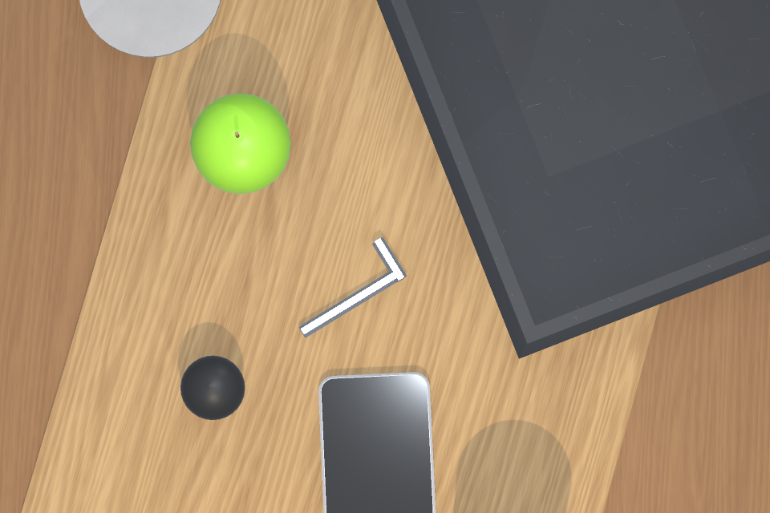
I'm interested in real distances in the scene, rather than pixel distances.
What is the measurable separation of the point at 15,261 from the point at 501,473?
1.174 ft

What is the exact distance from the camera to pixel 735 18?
5.836 feet

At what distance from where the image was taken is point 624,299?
5.377ft

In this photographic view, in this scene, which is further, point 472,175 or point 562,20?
point 562,20

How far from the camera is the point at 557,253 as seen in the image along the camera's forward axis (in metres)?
1.760

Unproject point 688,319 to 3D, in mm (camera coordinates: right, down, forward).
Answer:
(205, 42, 1760)

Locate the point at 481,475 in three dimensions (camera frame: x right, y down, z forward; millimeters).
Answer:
(65, 147, 1746)

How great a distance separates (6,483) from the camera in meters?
1.750

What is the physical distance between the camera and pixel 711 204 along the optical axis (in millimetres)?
1764

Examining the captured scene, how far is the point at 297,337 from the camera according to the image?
1758 mm

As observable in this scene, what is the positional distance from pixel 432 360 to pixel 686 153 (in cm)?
22.2

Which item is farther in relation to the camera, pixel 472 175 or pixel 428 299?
pixel 428 299

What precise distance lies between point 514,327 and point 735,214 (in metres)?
0.186

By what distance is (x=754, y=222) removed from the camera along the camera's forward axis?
1762mm

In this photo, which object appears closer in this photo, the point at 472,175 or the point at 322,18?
the point at 472,175

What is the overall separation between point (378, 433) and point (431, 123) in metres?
0.210

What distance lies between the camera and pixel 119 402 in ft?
5.753
